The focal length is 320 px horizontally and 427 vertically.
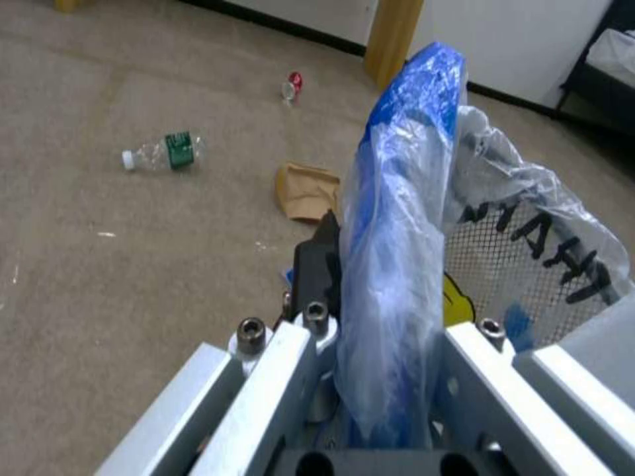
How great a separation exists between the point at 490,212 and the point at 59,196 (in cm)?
74.9

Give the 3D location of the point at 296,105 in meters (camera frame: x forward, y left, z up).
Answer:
(1.215, 0.083, 0.372)

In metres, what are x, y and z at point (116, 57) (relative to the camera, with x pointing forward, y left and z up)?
(1.035, 0.657, 0.438)

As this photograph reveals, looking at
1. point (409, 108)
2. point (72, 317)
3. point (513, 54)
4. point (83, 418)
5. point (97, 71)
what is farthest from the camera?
point (513, 54)

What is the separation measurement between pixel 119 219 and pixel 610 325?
2.354ft

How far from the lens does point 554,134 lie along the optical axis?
2137mm

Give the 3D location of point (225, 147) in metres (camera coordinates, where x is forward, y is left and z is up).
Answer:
(0.903, 0.262, 0.189)

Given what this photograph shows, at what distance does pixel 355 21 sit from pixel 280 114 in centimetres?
97.9

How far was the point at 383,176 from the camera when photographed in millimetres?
104

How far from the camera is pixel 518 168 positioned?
0.571 ft

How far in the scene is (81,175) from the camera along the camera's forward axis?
2.203ft

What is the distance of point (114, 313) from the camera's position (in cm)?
51.2

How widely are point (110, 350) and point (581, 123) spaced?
3.19 m

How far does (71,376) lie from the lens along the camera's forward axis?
1.439 feet

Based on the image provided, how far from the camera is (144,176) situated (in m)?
0.73

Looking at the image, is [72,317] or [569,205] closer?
[569,205]

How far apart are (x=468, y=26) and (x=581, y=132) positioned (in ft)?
3.84

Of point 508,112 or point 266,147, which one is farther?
point 508,112

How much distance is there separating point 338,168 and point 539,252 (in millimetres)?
859

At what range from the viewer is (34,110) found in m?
0.76

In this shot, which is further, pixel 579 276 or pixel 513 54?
pixel 513 54

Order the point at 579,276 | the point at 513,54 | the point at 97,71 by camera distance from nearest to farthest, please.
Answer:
the point at 579,276
the point at 97,71
the point at 513,54

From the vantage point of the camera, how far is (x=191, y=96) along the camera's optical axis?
3.351 feet
